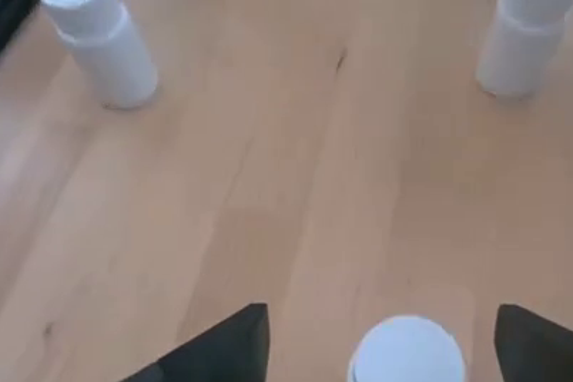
sideways offset of the white bottle at (94, 23) from fingertips (centimeters; positive means left):
+14
Wrist image vertical direction from the tool axis for the white bottle at (94, 23):
up
fingertip plane to the white bottle at (94, 23) (centimeters):
17
